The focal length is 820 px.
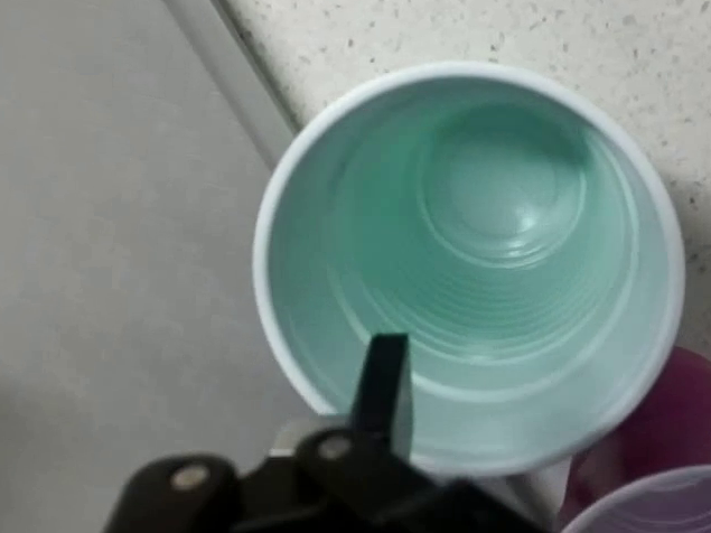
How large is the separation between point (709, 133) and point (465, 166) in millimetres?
83

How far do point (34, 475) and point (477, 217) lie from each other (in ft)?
0.71

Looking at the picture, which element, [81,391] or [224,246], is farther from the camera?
[81,391]

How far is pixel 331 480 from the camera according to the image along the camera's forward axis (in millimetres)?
106

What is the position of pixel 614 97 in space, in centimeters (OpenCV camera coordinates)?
(8.7, -5.7, 26.5)

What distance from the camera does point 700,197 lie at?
267 mm

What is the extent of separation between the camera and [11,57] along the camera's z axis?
30.9 cm

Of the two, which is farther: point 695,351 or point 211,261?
point 211,261

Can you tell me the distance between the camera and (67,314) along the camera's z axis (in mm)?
333

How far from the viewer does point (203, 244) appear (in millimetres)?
312

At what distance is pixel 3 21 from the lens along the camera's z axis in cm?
30.6

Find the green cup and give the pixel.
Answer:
(473,263)

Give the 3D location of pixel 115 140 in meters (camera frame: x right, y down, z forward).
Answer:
(-0.084, -0.045, 0.309)

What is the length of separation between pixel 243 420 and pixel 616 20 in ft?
0.66

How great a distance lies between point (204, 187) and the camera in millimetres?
305

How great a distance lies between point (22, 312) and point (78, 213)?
0.05 metres

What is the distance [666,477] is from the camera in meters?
0.17

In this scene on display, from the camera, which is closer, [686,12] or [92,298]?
[686,12]

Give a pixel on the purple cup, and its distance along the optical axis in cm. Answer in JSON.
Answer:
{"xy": [701, 437], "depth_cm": 19.6}
